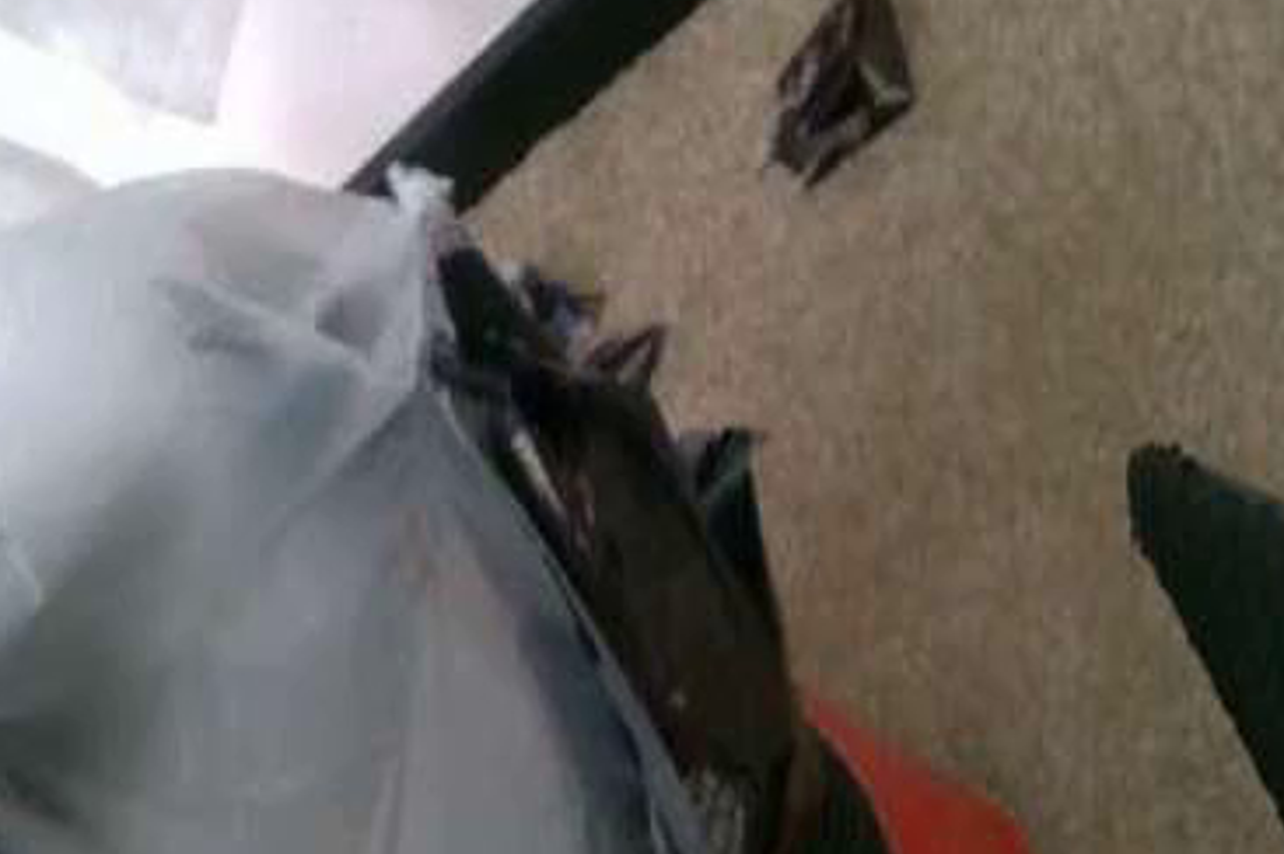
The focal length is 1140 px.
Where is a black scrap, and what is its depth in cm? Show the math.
Pixel: (844, 89)
Edges: (799, 52), (891, 123)
Size in pixels = sqrt((891 - 799)^2 + (123 - 52)^2) = 116 px
Real size: about 4.4 cm
Distance = focal length * real size / size in pixels = 1140 * 4.4 / 116 = 43.2 cm
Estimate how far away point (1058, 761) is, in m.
0.333
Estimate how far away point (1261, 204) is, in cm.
32.6
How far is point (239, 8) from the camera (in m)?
0.342
